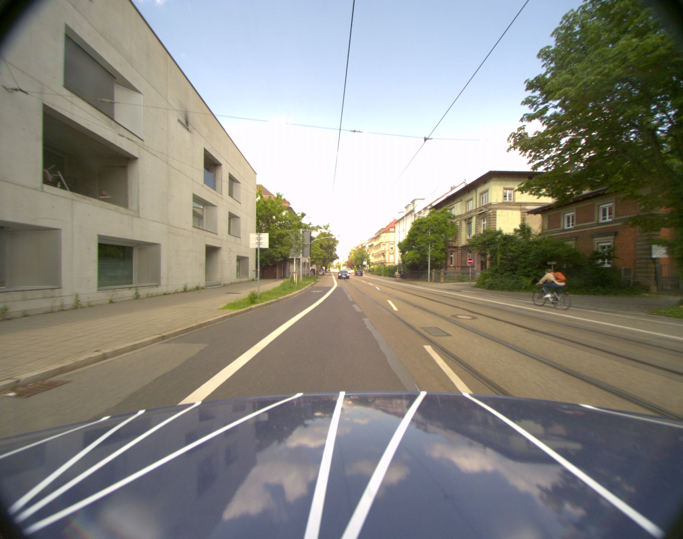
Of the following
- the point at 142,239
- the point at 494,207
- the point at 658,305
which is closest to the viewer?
the point at 142,239

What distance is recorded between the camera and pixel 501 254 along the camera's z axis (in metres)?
18.8

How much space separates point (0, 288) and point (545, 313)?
708 inches

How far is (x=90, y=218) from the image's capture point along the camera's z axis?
345 inches

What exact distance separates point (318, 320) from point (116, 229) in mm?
9323

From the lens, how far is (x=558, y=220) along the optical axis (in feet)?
68.8

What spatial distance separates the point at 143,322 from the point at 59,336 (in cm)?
170

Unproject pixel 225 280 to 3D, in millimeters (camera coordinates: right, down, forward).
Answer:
(-9616, 648, 19609)

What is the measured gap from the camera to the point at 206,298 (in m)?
12.6

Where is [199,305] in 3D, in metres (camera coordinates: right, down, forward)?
(-6.13, 1.45, 10.27)

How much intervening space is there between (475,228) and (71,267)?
36.4m

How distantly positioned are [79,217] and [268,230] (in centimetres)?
2425

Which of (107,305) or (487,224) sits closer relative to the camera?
(107,305)

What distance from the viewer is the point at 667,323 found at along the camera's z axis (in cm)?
842

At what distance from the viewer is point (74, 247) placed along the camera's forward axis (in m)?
8.24

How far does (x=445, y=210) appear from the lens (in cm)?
3417

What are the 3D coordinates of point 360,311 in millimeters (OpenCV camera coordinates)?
(695, 1499, 9205)

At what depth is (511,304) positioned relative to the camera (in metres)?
12.3

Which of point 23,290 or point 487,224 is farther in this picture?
point 487,224

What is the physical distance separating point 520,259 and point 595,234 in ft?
19.6

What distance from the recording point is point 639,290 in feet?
50.0

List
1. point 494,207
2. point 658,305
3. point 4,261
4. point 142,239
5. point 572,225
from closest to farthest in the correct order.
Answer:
1. point 4,261
2. point 142,239
3. point 658,305
4. point 572,225
5. point 494,207

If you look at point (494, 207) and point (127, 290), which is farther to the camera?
point (494, 207)
